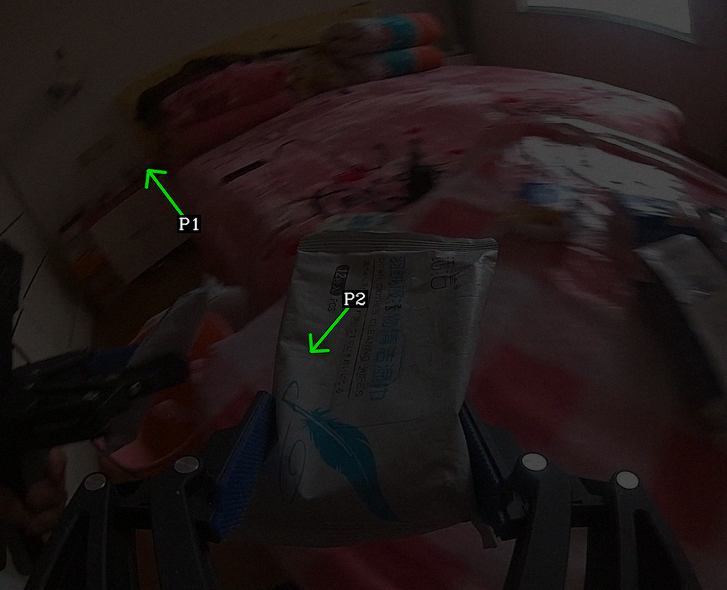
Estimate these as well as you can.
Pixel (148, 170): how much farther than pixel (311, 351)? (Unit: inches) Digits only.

58.3

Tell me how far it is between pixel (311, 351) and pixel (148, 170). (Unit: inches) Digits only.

81.8

